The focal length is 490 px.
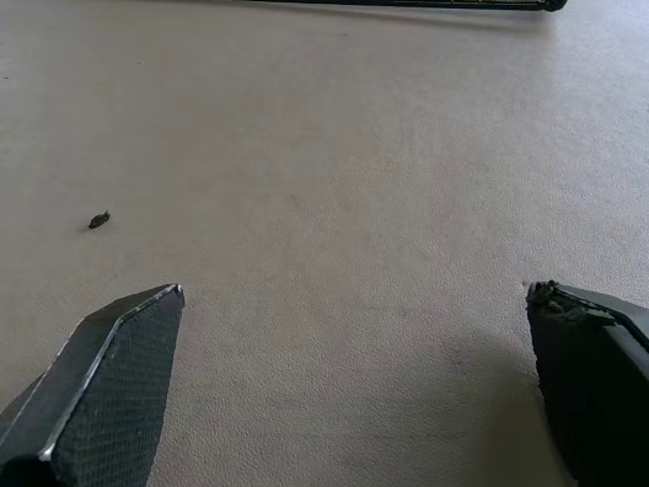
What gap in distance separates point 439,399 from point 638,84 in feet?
0.505

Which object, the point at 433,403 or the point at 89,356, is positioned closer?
the point at 89,356

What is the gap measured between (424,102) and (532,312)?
100 millimetres

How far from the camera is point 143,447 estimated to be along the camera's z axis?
0.251 feet

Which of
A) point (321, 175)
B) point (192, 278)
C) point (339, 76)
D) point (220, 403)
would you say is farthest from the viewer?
point (339, 76)

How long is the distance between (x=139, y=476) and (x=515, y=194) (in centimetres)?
11.4

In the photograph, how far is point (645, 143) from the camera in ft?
0.500

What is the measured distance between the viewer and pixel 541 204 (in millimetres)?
132

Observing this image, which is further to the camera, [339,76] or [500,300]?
[339,76]

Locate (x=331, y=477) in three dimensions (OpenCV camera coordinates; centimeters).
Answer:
(0.1, 4.1, 8.4)

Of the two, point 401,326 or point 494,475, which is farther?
point 401,326

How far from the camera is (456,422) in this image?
0.299 feet

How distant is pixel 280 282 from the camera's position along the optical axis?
0.114 metres

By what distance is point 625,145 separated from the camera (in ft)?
0.497

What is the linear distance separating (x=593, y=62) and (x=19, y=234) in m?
0.212

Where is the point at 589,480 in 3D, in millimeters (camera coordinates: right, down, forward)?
(40, 36, 73)

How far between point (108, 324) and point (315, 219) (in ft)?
0.223

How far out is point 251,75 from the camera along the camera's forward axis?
18.9 cm

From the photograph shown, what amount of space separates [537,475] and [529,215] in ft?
0.223

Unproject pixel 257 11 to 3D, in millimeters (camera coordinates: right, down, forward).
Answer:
(-33, -114, 237)

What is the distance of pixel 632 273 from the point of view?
11.4 cm

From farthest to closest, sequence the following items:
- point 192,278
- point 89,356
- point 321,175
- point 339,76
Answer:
point 339,76 > point 321,175 > point 192,278 > point 89,356

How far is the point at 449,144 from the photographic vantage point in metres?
0.153
